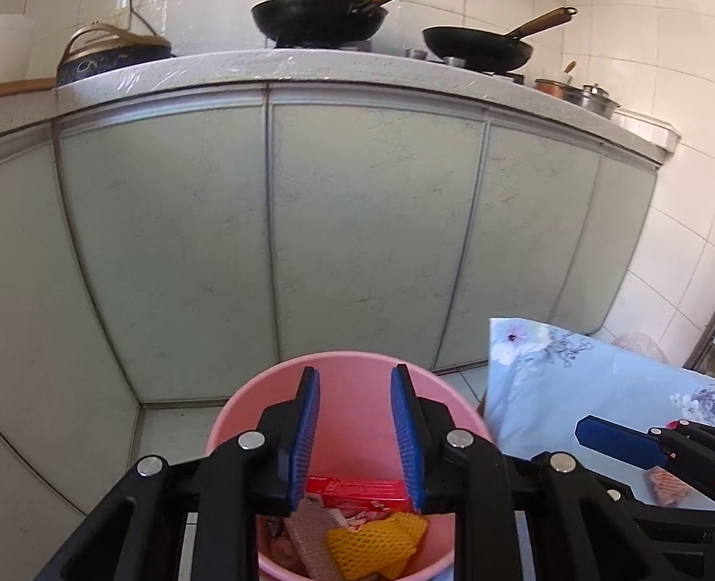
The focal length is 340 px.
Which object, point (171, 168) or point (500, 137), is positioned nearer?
point (171, 168)

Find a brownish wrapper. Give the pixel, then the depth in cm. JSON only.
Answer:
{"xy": [305, 530], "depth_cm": 27.7}

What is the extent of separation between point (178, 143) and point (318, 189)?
24.6 centimetres

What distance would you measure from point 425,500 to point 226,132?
20.94 inches

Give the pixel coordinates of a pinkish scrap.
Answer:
[668,488]

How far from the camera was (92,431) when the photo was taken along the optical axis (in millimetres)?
446

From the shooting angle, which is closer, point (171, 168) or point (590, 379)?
point (590, 379)

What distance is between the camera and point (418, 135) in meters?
0.540

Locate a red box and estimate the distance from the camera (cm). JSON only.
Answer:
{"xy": [355, 491], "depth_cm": 35.1}

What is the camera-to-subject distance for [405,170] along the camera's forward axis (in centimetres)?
57.0

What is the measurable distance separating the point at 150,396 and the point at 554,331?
2.728ft

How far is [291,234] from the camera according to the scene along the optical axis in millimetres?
581

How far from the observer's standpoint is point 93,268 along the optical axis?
49.4 cm

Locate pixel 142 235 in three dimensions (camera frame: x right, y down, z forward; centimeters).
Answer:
(-36.8, -9.5, 49.8)

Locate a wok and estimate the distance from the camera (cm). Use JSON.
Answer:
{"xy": [322, 15], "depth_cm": 53.0}

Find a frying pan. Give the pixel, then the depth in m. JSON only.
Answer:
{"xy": [477, 48], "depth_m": 0.645}

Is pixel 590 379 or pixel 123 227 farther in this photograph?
pixel 123 227

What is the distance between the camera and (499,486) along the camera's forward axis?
6.1 centimetres

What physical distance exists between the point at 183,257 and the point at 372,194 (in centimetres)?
35.0

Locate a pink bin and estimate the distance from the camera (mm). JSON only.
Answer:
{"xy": [238, 414], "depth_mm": 263}

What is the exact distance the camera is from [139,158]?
432 millimetres

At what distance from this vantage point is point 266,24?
564 mm

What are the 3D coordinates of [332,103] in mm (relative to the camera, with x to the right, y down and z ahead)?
(-40, -292, 477)
